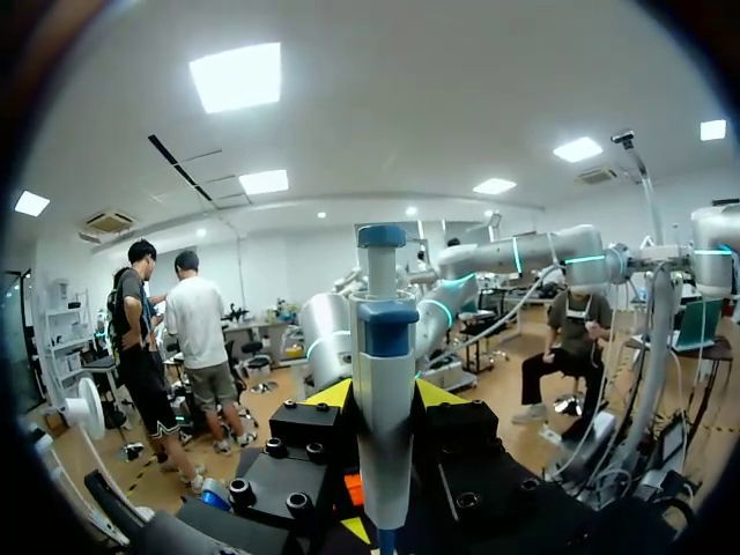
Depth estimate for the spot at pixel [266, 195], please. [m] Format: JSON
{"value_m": 3.16}
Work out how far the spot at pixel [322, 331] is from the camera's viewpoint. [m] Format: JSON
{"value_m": 0.36}
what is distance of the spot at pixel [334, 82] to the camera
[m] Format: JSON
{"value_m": 1.25}
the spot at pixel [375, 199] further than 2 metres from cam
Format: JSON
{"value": true}
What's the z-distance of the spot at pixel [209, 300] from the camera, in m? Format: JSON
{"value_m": 1.43}
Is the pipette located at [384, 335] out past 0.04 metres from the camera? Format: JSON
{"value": true}
